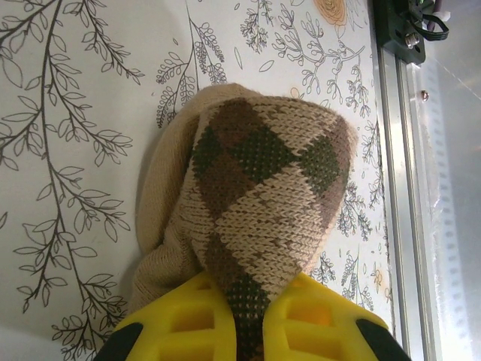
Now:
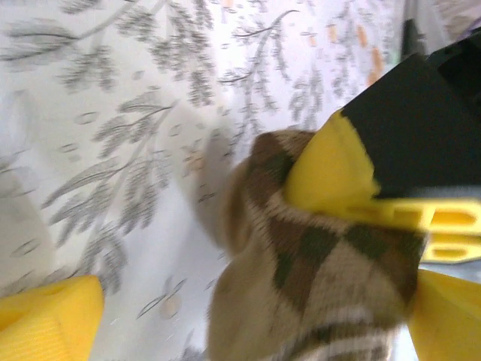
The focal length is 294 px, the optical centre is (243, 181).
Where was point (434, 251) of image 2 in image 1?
out of view
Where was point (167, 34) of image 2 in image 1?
out of view
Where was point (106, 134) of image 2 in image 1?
out of view
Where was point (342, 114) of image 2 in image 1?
moved
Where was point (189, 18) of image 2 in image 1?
out of view
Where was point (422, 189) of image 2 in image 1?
out of view
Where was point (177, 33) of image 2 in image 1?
out of view
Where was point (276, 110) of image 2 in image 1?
[128, 147]
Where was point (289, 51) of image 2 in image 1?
[127, 20]
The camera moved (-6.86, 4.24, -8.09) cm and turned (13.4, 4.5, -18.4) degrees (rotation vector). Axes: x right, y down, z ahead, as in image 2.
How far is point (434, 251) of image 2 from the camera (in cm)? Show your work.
Match in image 1: out of view, so can't triangulate
Estimated depth ~ 10.7 cm
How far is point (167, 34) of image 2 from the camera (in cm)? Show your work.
Match in image 1: out of view, so can't triangulate
Estimated depth ~ 13.4 cm
